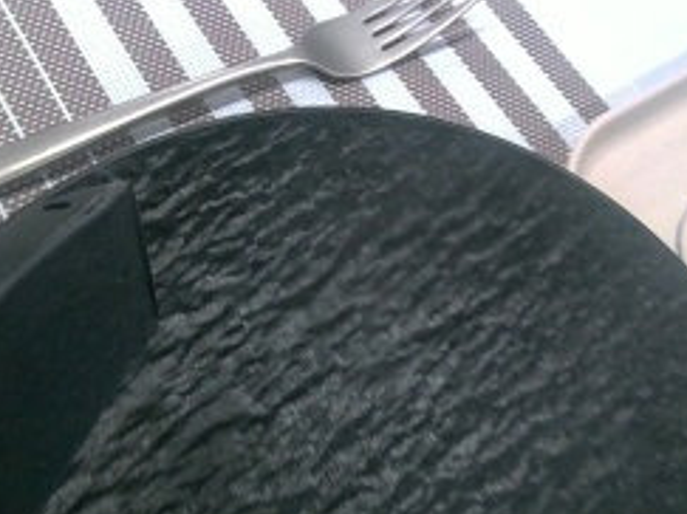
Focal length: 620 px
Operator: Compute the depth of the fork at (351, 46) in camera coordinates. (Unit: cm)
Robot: About 19.6 cm.
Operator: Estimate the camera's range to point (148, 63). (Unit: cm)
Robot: About 19.2 cm.
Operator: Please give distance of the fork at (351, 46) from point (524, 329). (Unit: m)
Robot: About 0.106 m.
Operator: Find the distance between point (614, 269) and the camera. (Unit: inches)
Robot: About 5.9 in.
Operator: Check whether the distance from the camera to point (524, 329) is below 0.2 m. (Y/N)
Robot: Y.
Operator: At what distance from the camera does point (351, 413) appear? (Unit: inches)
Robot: About 5.6 in.
